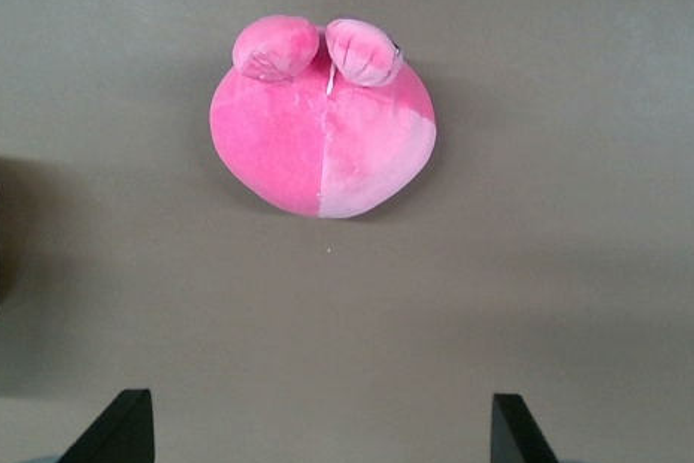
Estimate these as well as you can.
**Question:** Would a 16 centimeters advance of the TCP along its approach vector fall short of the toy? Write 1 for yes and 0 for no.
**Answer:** 1

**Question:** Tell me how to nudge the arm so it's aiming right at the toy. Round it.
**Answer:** Left by 1 centimeter / up by 7 centimeters

